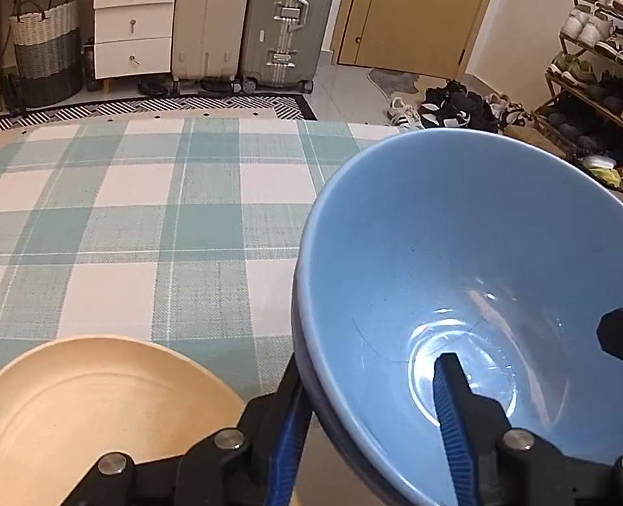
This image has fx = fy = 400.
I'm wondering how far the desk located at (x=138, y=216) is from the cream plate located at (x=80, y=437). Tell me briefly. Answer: Roughly 0.259 m in a straight line.
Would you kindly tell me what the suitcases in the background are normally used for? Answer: They are normally used for carrying clothes and belongings when travelling.
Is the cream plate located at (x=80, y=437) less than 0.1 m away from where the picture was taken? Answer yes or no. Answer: no
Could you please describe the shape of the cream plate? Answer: The cream plate is round.
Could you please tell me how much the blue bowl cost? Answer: I'm sorry, but I can't tell the bowl's price from a photo.
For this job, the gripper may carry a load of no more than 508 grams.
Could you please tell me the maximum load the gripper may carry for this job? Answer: 508 grams, as specified.
